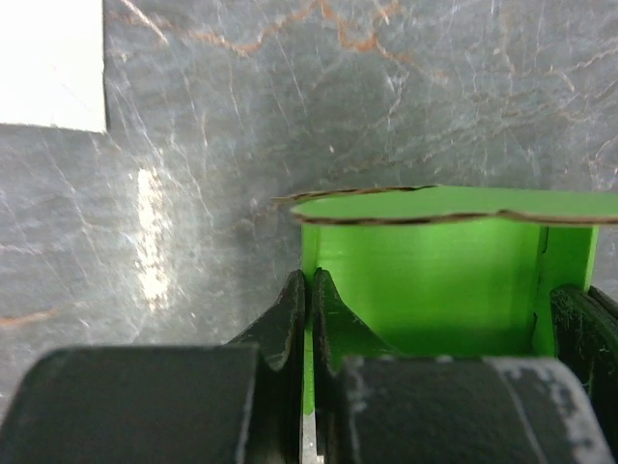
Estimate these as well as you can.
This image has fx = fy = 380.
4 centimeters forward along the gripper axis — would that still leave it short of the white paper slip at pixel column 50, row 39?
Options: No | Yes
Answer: Yes
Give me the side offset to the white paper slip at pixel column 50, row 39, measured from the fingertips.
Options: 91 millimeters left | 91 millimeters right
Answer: 91 millimeters left
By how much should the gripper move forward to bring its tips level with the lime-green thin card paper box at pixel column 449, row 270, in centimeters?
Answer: 1.8 centimeters
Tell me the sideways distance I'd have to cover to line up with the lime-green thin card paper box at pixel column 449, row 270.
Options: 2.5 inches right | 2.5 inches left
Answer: 2.5 inches right
